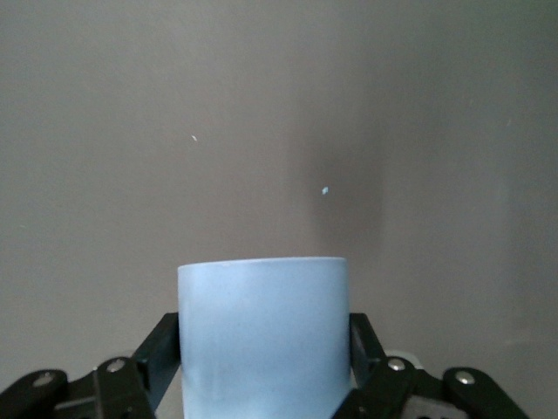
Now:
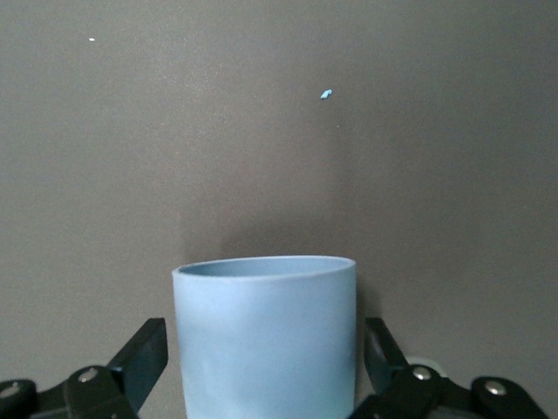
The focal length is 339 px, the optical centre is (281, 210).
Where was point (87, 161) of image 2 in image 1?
[183, 210]
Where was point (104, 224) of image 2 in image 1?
[192, 247]
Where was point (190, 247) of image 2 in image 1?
hidden
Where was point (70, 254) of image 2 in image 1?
[172, 261]
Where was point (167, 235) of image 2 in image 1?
[227, 257]
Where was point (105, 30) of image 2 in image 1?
[196, 131]
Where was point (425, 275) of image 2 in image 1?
[358, 291]
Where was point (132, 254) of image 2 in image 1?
hidden
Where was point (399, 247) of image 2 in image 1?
[347, 276]
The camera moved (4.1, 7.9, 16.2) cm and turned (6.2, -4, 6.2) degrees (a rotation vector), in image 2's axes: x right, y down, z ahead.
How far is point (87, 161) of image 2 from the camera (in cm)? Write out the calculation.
In image 1: (183, 210)
Lens distortion: small
With the camera's turn undone = (183, 210) rotated by (-6.2, 4, -6.2) degrees = (210, 256)
Shift in x = 210 − 87 = 123 px
Pixels from centre = 210 − 281 = -71 px
Depth = (focal length × move right − pixels from centre × move ahead) ÷ shift = (339 × 4.1 − (-71) × 16.2) ÷ 123 = (1389.9 − (-1150.2)) ÷ 123 = 2540.1 ÷ 123 = 20.7 cm
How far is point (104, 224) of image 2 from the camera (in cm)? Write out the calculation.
In image 1: (192, 247)
Lens distortion: small
With the camera's turn undone = (192, 247) rotated by (-6.2, 4, -6.2) degrees = (222, 292)
Shift in x = 222 − 104 = 118 px
Pixels from centre = 222 − 281 = -59 px
Depth = (focal length × move right − pixels from centre × move ahead) ÷ shift = (339 × 4.1 − (-59) × 16.2) ÷ 118 = (1389.9 − (-955.8)) ÷ 118 = 2345.7 ÷ 118 = 19.9 cm
